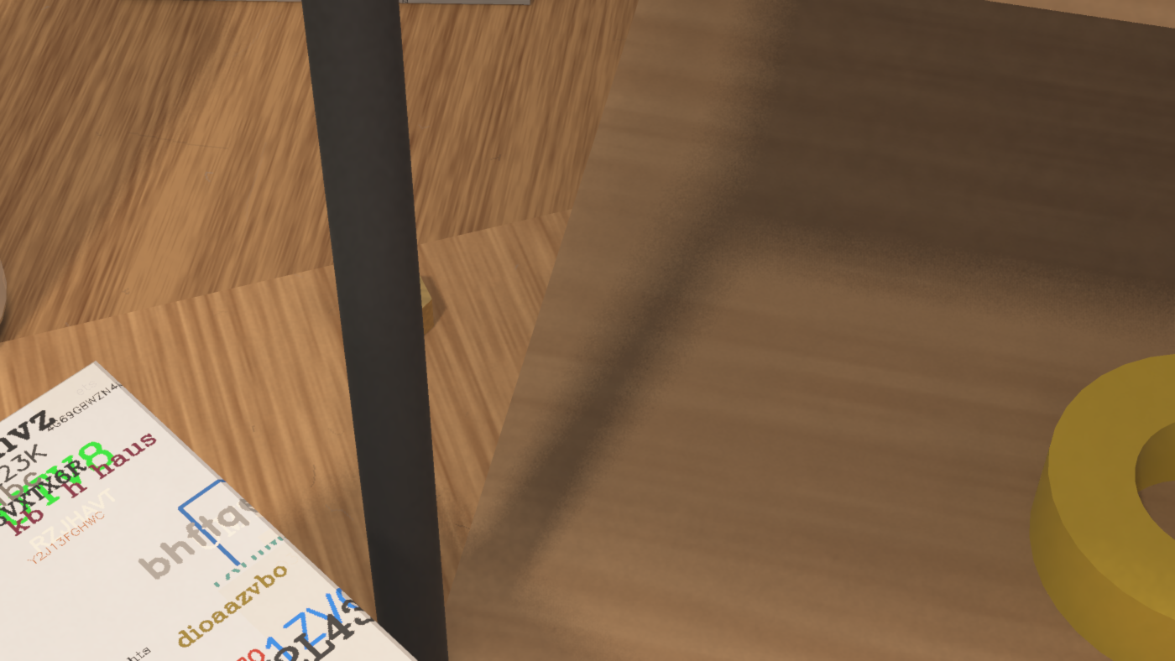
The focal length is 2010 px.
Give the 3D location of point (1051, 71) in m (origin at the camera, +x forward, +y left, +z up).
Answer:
(0.454, -0.105, 0.058)

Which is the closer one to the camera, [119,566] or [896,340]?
[119,566]

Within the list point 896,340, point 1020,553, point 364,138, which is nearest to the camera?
point 364,138

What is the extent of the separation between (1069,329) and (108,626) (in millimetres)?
224

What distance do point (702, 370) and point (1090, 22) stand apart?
14.2 centimetres

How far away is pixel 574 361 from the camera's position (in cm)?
39.6

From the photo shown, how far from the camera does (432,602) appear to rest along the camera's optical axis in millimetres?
320

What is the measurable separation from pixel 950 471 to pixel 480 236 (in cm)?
11.2

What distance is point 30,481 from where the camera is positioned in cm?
25.9

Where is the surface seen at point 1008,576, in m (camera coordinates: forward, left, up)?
(0.364, -0.076, -0.045)

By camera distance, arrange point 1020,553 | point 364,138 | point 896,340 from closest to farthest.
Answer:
1. point 364,138
2. point 1020,553
3. point 896,340

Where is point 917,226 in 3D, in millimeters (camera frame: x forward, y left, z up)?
(422, -69, 22)

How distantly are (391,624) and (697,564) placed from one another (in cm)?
6.7

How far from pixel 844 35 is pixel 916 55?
17mm

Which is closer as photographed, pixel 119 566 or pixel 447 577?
pixel 119 566

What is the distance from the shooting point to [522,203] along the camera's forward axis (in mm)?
436

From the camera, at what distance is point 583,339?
0.400m

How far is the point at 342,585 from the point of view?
367 mm

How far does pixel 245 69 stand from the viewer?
18.24 inches

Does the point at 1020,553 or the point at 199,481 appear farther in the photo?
the point at 1020,553

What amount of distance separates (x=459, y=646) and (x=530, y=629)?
13 millimetres

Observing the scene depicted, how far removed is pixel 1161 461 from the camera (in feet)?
1.221

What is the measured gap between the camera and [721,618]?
14.06 inches
